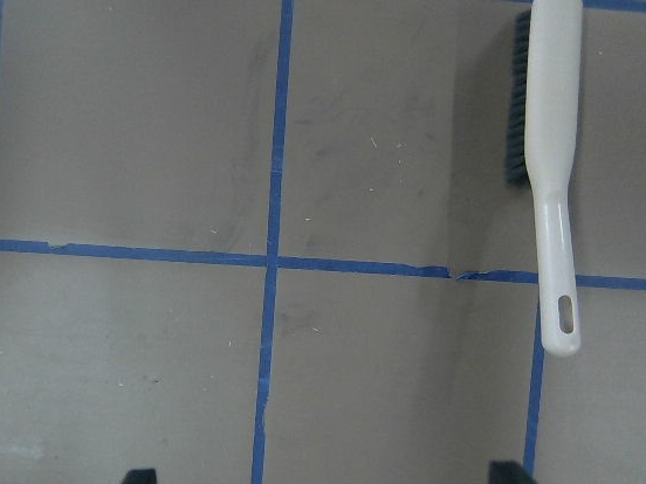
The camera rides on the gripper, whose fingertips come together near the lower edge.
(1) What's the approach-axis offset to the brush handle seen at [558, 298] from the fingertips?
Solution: 23.9 cm
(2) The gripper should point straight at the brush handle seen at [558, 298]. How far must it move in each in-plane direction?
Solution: 18.9 cm to the right, 2.2 cm up
